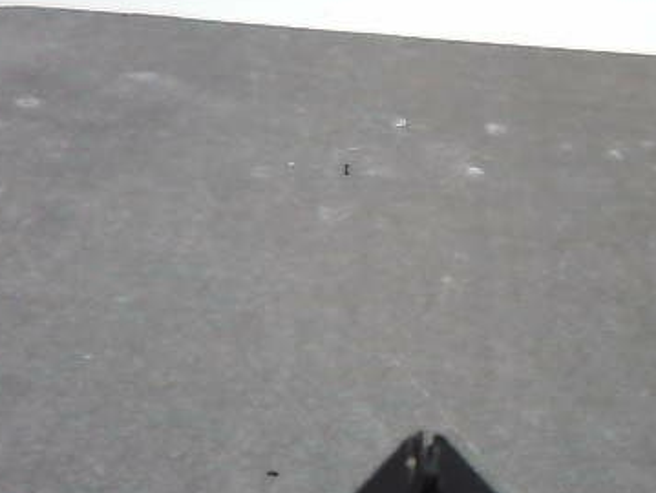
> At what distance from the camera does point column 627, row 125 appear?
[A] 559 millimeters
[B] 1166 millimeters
A
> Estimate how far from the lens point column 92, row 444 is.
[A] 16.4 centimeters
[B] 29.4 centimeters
B
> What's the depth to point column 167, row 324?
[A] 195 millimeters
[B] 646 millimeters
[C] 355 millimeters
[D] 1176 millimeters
C
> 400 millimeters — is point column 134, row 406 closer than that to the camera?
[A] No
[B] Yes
B
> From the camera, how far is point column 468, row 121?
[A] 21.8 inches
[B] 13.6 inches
A
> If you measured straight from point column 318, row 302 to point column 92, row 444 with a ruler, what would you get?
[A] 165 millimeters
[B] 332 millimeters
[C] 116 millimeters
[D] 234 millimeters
C
